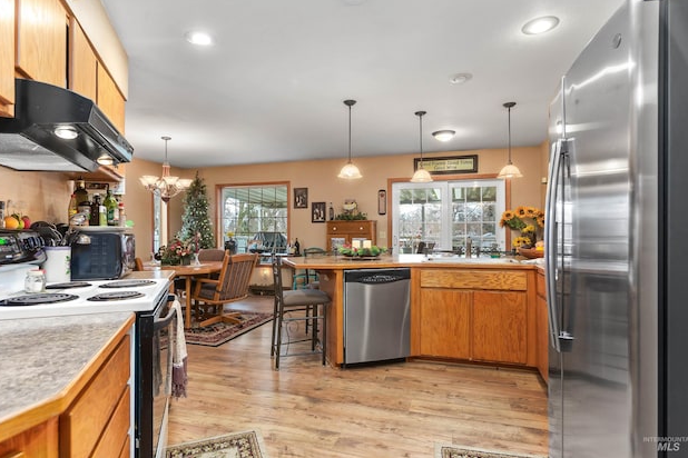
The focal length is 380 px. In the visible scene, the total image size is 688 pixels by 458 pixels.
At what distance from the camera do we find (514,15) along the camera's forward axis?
2.30 metres

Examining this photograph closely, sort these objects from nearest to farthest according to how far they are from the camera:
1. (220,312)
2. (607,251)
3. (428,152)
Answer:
(607,251), (220,312), (428,152)

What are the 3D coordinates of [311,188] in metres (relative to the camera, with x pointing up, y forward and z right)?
(0.74, 6.86, -0.60)

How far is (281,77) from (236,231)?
4721mm

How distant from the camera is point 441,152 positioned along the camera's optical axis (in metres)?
6.14

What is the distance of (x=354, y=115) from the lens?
4.22 meters

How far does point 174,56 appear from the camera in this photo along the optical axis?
2.78 meters

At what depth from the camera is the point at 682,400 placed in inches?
31.8

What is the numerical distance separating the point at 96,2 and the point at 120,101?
0.72 meters

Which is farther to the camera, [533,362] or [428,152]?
[428,152]

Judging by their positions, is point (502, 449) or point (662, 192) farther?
point (502, 449)

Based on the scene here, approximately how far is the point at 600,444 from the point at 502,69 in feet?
9.33

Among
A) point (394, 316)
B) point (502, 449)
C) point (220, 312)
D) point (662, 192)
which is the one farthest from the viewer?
point (220, 312)

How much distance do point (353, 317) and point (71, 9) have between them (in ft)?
8.53

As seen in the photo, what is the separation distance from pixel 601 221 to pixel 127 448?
161cm

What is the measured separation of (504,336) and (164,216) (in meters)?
6.32

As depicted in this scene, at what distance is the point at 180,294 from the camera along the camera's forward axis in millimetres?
4492

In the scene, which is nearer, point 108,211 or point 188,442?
point 188,442

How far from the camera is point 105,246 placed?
7.58ft

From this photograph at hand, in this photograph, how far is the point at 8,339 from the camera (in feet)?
3.31

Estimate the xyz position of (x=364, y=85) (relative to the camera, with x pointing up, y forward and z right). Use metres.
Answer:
(1.29, 3.36, 0.18)

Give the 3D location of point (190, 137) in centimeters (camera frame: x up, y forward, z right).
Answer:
(126, 514, -210)

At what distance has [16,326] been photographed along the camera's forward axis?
1.16m
